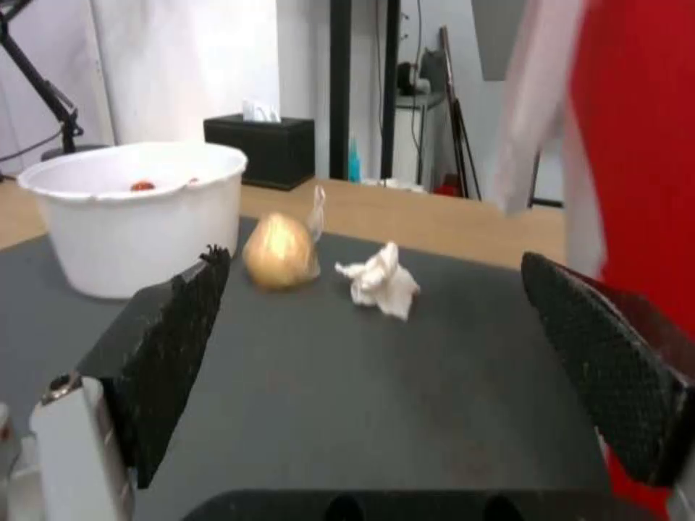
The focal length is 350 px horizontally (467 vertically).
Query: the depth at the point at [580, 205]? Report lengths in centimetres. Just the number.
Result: 18.8
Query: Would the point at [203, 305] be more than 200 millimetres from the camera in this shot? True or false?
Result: False
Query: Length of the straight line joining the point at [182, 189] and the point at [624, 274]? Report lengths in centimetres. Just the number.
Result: 34.8
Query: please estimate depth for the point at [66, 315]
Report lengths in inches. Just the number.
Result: 14.0
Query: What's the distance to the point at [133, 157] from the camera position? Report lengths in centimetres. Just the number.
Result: 49.5
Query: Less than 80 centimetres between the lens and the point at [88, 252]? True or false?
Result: True
